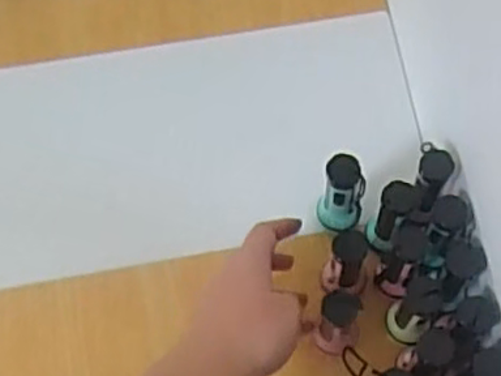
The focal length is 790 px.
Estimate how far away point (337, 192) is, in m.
0.586
